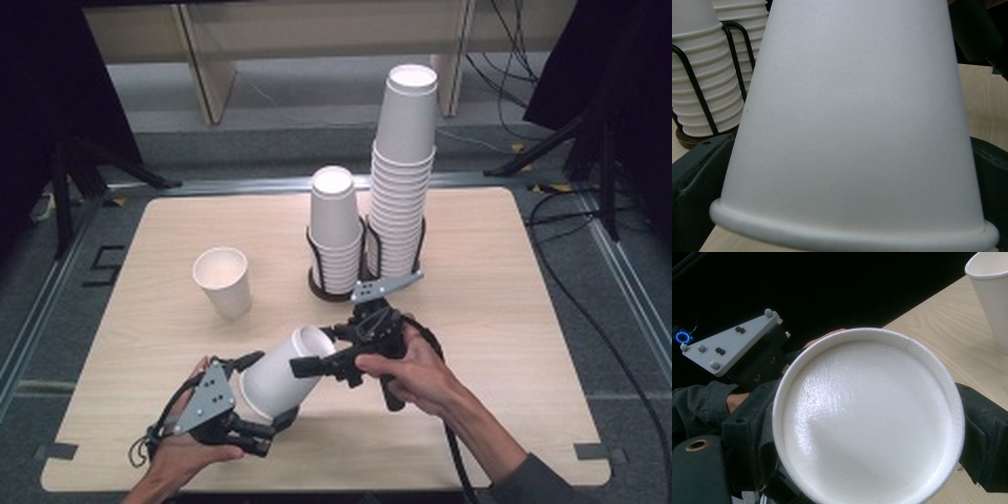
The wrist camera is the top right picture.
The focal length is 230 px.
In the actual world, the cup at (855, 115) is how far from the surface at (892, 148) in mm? 12 mm
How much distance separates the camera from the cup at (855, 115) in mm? 58 mm
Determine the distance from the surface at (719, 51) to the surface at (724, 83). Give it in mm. 37 mm
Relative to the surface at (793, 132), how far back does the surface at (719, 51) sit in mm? 184 mm
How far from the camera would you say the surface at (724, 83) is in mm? 257 mm
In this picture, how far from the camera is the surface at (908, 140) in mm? 59 mm
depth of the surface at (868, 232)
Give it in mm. 53 mm
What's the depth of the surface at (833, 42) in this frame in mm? 62 mm
